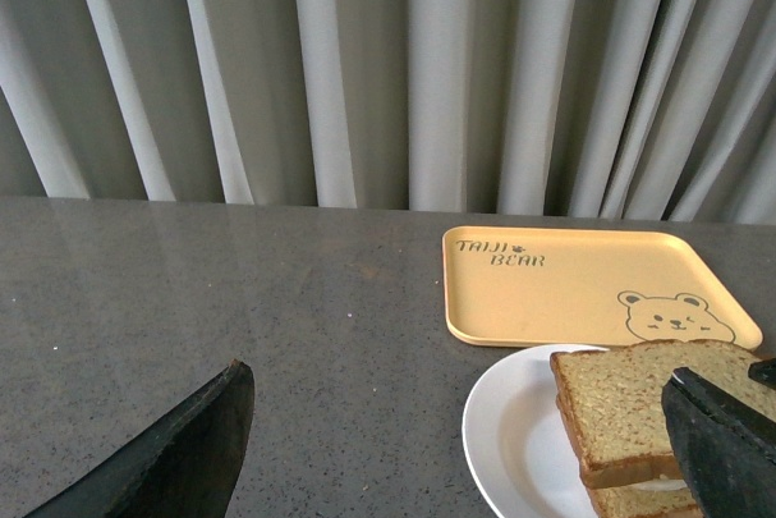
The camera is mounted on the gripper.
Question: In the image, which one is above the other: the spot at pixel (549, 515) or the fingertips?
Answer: the fingertips

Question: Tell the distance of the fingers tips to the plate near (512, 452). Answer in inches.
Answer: 11.6 in

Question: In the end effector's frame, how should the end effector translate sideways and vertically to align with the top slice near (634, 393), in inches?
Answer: right: 5.7 in, then down: 6.8 in

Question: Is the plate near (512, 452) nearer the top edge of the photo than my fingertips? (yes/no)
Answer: no

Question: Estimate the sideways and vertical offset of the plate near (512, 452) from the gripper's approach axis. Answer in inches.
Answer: right: 2.6 in, then down: 8.9 in

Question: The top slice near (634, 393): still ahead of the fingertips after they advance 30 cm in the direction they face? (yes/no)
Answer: no

